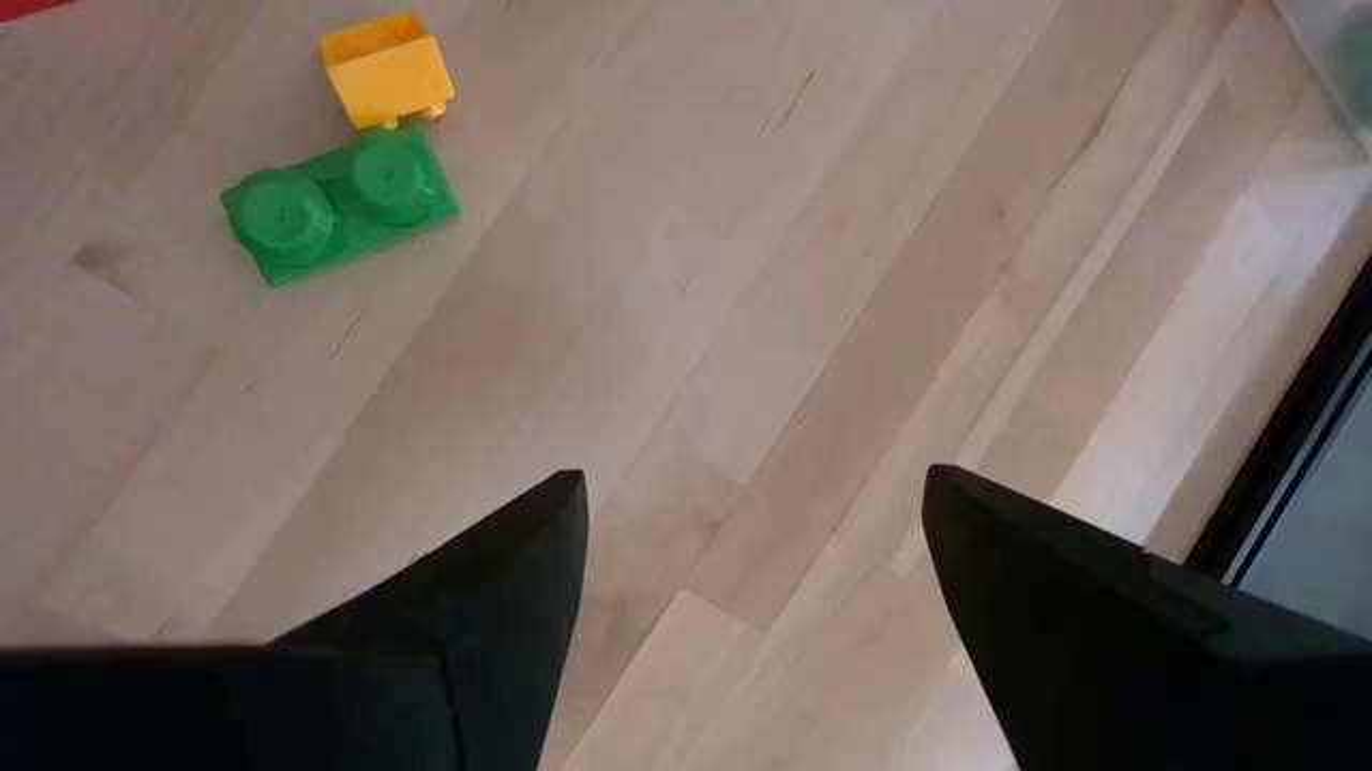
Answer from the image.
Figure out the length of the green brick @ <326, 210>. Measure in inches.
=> 2.4 in.
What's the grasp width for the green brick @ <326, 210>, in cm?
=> 3.1 cm.
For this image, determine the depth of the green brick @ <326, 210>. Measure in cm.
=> 20.1 cm.
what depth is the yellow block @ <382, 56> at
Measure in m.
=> 0.200 m.
